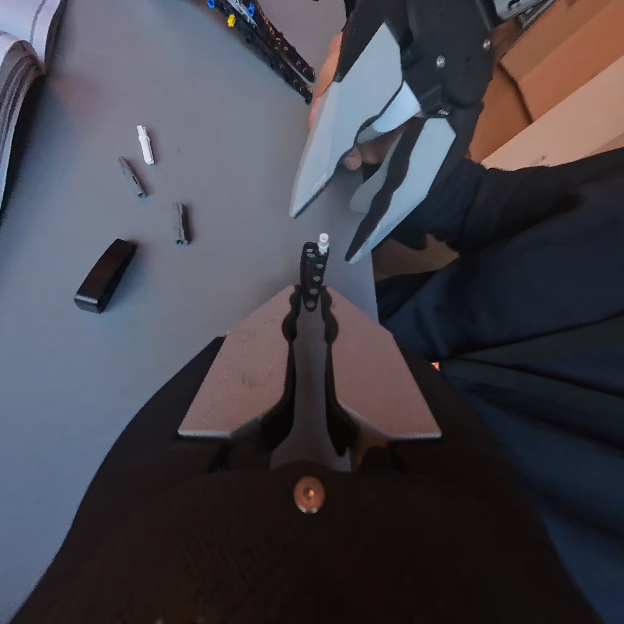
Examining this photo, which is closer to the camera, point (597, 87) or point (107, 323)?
point (107, 323)

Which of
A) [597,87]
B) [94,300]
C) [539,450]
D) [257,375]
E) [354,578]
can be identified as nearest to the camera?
[354,578]

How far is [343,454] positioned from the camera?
0.16m

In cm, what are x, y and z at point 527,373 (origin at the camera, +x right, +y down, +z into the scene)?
(16.3, 4.6, 19.8)

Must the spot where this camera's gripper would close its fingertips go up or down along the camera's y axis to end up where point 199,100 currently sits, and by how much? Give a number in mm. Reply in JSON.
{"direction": "up", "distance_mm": 140}

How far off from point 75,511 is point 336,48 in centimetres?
26.7

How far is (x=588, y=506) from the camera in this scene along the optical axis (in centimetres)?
15.5

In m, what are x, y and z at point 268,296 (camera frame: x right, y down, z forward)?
(-0.029, -0.010, 0.171)

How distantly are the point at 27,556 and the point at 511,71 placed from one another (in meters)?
5.70

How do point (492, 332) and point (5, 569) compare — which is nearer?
point (5, 569)

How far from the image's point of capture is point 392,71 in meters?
0.13

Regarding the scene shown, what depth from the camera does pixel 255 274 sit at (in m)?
0.17

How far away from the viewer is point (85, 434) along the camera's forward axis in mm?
108

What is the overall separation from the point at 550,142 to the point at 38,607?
306.4 cm

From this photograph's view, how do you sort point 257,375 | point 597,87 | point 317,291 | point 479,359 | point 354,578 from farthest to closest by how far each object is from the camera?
point 597,87 > point 479,359 > point 317,291 > point 257,375 > point 354,578

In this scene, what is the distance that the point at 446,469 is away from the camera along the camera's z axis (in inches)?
2.26

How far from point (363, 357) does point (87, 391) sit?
0.12 meters

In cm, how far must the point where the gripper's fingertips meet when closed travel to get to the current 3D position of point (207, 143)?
13.0

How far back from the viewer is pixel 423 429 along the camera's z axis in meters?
0.07

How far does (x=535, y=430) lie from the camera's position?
18.1 centimetres

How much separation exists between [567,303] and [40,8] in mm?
384

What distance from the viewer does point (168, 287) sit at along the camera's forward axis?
142 millimetres

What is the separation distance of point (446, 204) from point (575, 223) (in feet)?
0.46

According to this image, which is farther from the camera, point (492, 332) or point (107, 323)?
point (492, 332)

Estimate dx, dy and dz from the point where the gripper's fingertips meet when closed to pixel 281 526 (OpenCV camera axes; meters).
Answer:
(-0.005, 0.052, -0.107)

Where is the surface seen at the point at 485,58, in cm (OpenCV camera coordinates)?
(10.2, -14.9, 15.4)

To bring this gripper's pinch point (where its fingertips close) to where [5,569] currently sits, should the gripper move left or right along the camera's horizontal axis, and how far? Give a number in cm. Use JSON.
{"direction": "left", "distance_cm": 10.2}
